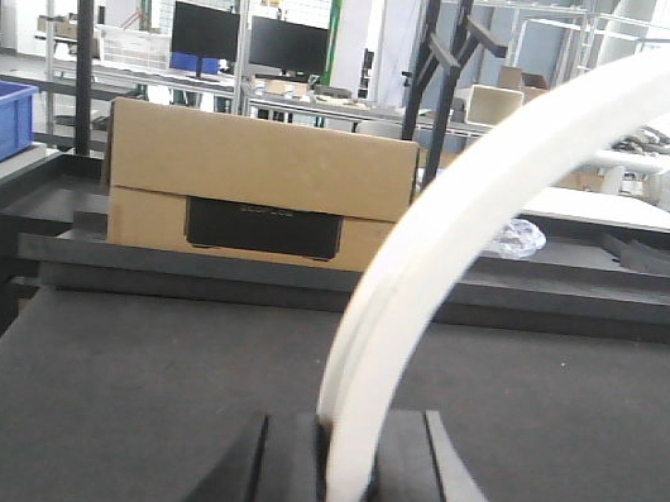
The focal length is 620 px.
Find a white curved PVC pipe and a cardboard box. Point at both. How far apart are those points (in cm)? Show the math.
White curved PVC pipe: at (556, 132), depth ≈ 8.4 cm
Cardboard box: at (172, 151), depth ≈ 90.3 cm
Offset across the image ≈ 30.6 cm
Depth offset = 90.3 - 8.4 = 81.9 cm
Distance = √(offset across the image² + depth offset²) = √(30.6² + 81.9²) = 87.4 cm
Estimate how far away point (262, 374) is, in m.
0.798
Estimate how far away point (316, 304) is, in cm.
99.5
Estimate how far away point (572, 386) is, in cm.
90.8
